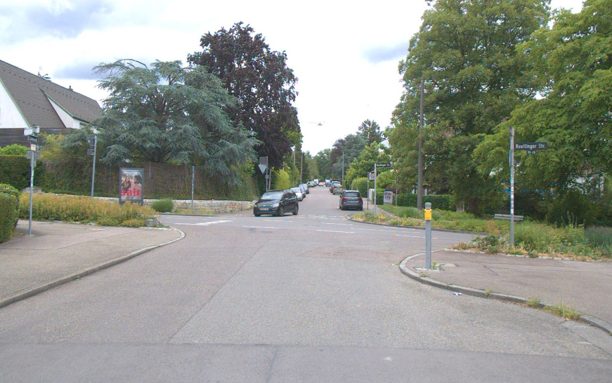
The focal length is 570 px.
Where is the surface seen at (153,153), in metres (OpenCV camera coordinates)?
(-10.39, -2.49, 38.78)

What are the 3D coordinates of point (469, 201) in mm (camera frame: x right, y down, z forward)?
(12329, 673, 42515)

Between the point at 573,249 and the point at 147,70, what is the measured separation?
112 ft

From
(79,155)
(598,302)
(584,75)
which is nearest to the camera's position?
(598,302)

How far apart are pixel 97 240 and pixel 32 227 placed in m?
4.72

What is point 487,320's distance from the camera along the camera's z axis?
22.2 ft

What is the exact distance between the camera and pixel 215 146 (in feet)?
136

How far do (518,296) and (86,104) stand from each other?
62179mm

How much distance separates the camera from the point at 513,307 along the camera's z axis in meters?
7.60

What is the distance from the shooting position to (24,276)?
30.5 ft

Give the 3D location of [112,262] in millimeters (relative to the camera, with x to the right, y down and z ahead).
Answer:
(-3883, 1350, 11440)

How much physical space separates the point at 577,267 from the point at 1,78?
159ft

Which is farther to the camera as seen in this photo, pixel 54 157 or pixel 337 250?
pixel 54 157

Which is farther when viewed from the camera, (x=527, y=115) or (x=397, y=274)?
(x=527, y=115)

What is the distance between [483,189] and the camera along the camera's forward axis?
1523 inches

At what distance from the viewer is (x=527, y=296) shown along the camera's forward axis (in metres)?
7.98

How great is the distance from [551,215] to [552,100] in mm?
11249

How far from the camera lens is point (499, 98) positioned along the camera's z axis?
3776 cm

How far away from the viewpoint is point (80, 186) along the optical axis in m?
37.3

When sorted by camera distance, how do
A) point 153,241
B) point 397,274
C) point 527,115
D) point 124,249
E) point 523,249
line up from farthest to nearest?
point 527,115
point 153,241
point 523,249
point 124,249
point 397,274

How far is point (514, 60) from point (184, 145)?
23.2 metres

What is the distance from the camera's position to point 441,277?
953 cm

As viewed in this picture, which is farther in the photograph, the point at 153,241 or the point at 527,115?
the point at 527,115
